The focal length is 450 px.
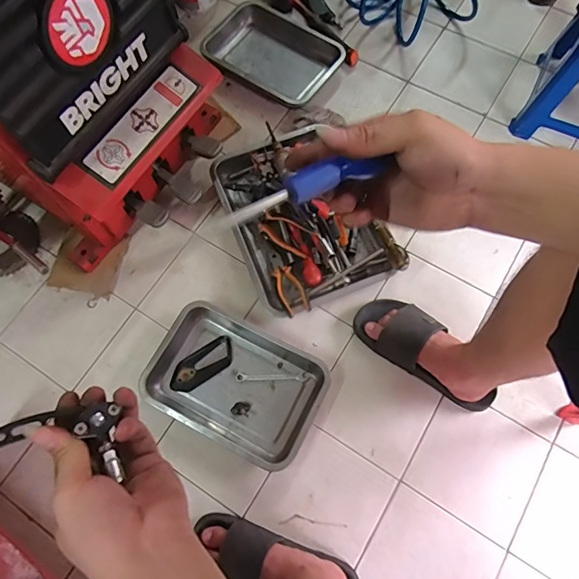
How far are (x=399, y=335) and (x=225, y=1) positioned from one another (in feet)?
3.334

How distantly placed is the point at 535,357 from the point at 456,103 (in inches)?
29.70

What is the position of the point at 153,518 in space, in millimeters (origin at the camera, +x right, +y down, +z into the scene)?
(-87, 146, 286)

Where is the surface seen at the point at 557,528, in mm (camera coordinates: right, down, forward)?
(458, 408, 767)

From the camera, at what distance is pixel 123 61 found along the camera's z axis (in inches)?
27.46

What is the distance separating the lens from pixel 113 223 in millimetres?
926

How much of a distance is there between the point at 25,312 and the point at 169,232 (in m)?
0.336

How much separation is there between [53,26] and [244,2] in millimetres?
791

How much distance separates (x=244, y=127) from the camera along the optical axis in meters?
1.065

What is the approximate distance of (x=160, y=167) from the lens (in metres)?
0.958

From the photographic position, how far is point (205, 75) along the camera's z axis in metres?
0.812

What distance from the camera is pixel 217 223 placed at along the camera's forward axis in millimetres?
973

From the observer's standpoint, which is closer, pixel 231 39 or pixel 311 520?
pixel 311 520

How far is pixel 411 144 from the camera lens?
28.9cm

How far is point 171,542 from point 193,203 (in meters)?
0.806

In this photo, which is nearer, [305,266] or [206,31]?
[305,266]

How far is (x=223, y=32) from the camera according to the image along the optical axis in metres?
1.172

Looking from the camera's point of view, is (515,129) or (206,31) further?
(206,31)

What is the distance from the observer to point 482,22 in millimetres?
1136

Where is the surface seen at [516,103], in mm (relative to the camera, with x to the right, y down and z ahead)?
(539, -441, 1064)

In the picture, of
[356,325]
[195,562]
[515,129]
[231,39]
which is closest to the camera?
[195,562]

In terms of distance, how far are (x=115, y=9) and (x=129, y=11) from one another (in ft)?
0.083

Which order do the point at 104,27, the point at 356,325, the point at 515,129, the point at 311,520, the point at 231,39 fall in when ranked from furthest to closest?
the point at 231,39
the point at 515,129
the point at 356,325
the point at 311,520
the point at 104,27
